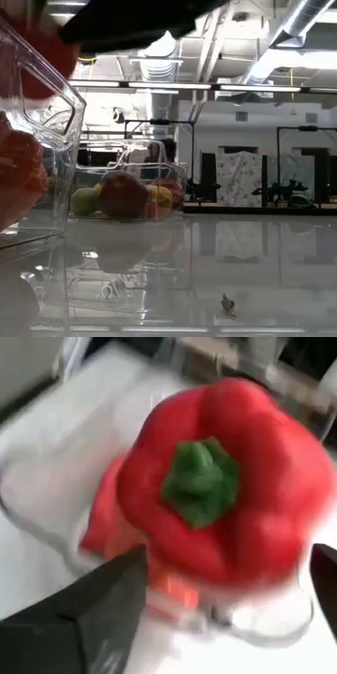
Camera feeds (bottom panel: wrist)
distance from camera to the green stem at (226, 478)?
About 8.9 centimeters from the camera.
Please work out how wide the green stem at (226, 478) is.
About 2.3 centimeters across.
